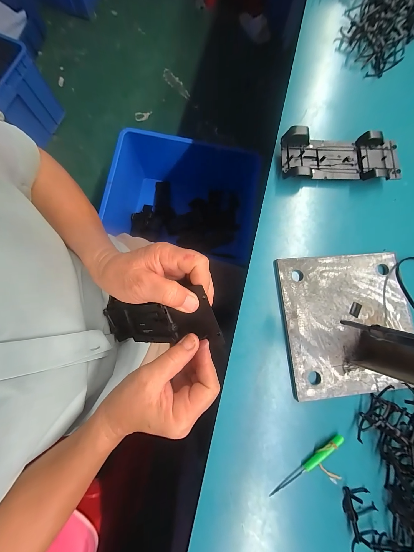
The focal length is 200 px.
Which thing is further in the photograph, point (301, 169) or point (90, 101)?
point (90, 101)

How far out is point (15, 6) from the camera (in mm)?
1028

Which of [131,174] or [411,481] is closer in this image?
[411,481]

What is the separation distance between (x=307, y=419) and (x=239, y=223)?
3.020 ft

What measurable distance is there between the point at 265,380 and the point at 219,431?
87mm

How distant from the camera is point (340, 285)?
0.303 metres

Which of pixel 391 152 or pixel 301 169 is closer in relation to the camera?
pixel 301 169

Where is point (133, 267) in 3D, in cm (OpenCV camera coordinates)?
(-7.1, -0.8, 19.5)

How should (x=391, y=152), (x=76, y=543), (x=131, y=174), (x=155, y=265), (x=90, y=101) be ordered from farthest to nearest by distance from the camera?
(x=90, y=101) → (x=131, y=174) → (x=76, y=543) → (x=391, y=152) → (x=155, y=265)

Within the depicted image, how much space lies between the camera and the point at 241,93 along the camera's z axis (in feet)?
3.482

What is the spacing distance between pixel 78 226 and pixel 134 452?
2.821 ft

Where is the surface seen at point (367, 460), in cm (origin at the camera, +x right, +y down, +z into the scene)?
(21.0, 24.2, 26.4)

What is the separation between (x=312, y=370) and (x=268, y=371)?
0.196 feet

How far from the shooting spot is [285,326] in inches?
11.32

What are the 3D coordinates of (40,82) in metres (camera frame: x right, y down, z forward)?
(-0.750, -0.872, 0.908)

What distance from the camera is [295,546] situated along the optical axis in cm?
24.6

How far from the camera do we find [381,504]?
0.256m

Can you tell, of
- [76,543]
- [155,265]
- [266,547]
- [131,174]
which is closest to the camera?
[155,265]

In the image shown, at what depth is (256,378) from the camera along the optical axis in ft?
0.911

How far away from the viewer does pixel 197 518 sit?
241mm

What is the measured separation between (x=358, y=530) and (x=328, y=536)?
36 millimetres

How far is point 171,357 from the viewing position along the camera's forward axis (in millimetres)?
196

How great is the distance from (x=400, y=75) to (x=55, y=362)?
73.0 cm
